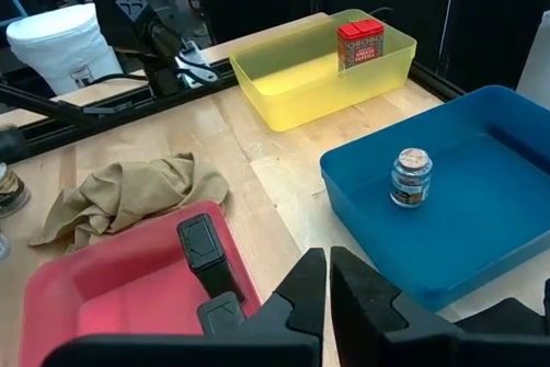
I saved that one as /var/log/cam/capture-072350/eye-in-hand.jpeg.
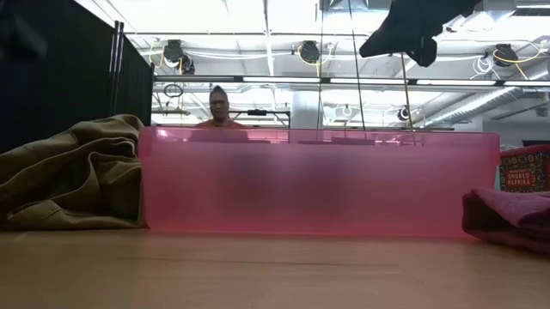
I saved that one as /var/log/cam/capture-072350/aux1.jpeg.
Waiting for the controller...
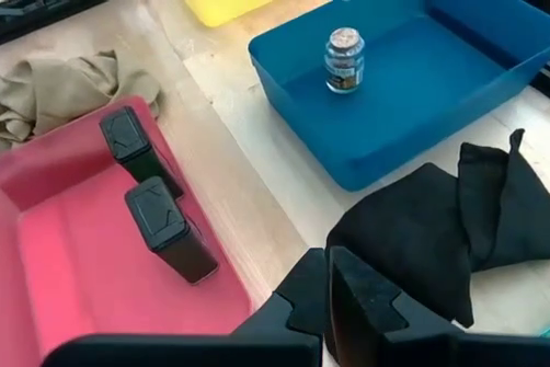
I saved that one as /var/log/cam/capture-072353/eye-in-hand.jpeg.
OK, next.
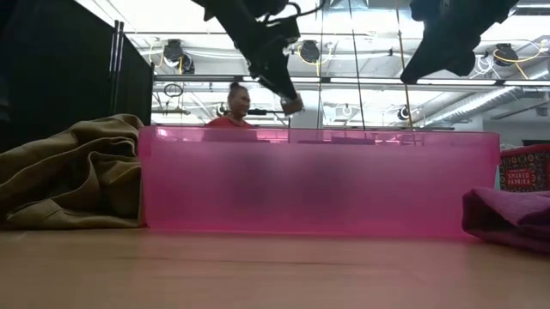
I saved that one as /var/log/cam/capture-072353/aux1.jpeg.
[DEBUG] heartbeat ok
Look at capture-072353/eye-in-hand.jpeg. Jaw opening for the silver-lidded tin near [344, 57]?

4.0 centimeters.

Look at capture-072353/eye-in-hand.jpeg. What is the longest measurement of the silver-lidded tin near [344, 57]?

6.5 centimeters.

